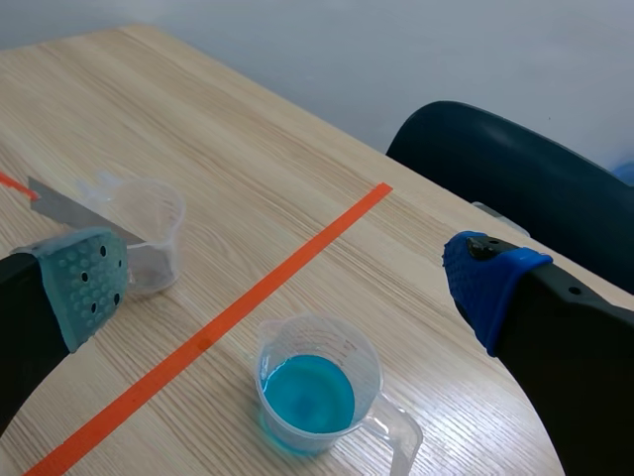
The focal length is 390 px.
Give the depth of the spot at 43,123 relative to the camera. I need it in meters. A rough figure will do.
Close to 0.55 m.
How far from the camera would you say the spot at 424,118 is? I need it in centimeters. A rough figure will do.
The camera is 65 cm from the spot at 424,118.
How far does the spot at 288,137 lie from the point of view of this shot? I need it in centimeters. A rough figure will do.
Depth: 62 cm.
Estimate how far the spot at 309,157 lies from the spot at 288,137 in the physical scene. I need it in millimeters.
Looks like 58 mm.
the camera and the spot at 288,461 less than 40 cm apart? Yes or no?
yes
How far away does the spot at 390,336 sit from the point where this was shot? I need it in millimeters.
Approximately 408 mm.
